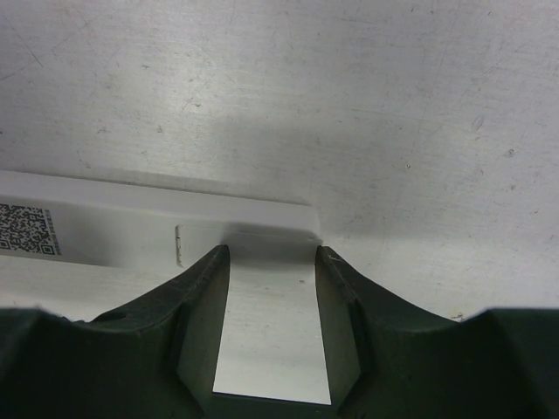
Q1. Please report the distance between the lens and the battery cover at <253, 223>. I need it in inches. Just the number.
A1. 5.7

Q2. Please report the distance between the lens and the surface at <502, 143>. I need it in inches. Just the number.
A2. 5.5

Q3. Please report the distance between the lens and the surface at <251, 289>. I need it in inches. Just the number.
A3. 7.5

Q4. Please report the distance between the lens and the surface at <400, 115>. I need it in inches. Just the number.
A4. 5.4

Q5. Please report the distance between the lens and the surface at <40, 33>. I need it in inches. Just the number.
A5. 4.9

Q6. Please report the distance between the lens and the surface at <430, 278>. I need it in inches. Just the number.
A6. 7.1

